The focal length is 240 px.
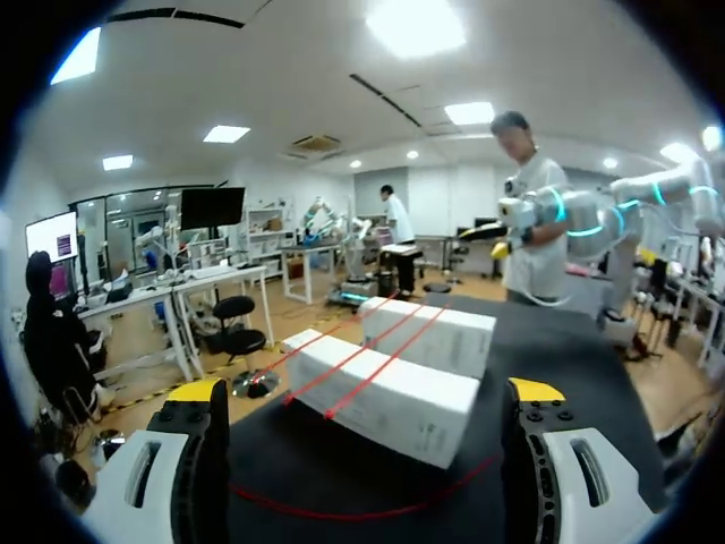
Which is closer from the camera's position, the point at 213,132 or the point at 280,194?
the point at 213,132

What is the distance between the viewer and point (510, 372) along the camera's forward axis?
0.408 metres

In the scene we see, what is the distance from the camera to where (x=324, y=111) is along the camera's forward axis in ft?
8.443

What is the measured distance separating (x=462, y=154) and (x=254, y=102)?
3.889 m

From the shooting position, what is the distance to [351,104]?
95.87 inches

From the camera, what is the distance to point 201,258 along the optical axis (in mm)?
1634

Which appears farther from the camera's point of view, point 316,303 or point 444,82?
point 316,303

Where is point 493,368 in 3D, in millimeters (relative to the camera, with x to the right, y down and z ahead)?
(262, 186, 429)

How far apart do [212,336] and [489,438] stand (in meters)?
2.558

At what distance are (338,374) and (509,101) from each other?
3.298 meters

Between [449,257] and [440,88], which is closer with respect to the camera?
[440,88]

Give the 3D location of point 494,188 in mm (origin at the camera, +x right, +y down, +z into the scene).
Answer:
(2667, -1933, 4311)

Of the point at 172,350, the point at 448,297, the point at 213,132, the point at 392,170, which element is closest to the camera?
the point at 448,297

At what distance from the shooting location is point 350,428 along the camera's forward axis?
0.985 ft

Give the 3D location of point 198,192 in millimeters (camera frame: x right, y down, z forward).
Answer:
(-1407, -733, 1533)

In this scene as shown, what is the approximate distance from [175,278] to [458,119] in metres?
3.718

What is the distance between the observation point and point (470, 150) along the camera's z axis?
374.6 cm

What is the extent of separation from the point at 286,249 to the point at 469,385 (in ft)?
11.008

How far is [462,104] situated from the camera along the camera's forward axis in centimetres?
222.9

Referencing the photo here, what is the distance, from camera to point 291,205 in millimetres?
4890

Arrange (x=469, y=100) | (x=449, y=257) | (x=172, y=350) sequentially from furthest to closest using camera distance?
(x=449, y=257), (x=469, y=100), (x=172, y=350)

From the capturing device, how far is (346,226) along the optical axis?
3.070m

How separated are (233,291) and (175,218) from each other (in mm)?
1988
